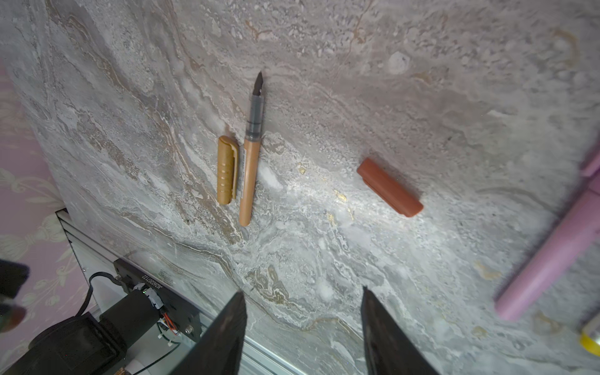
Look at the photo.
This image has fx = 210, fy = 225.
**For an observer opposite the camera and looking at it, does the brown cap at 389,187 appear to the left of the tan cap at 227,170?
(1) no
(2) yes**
2

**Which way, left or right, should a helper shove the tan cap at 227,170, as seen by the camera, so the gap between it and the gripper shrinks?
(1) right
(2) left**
1

